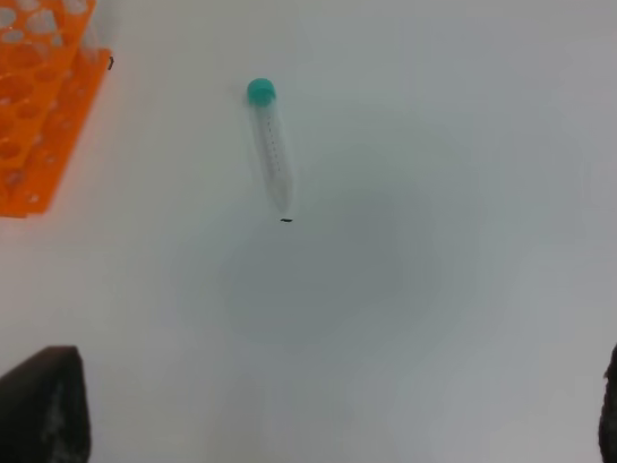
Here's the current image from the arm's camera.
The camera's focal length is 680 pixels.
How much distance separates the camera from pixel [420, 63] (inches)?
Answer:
20.7
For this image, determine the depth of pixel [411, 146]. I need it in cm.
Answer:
47.4
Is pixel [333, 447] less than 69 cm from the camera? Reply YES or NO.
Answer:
YES
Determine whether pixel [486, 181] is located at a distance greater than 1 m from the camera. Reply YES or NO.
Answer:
NO
